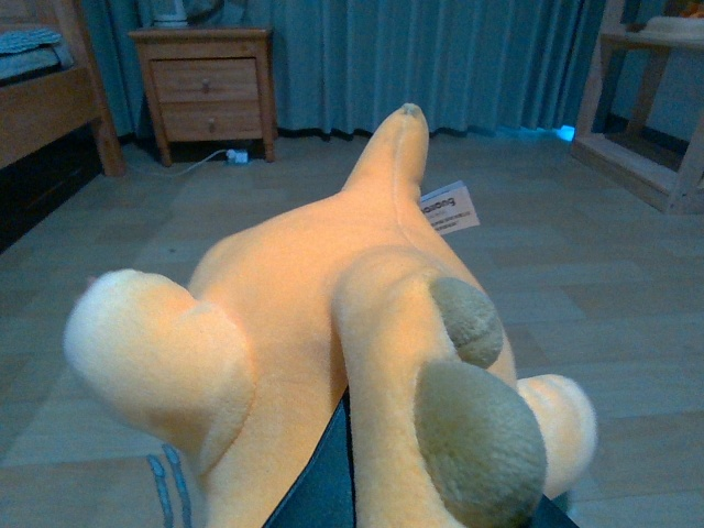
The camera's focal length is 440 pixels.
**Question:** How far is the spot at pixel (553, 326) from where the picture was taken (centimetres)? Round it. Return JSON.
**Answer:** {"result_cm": 92}

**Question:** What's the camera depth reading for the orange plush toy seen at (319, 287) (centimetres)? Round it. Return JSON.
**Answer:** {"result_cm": 12}

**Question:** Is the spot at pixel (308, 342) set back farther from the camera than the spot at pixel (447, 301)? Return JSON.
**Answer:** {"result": true}

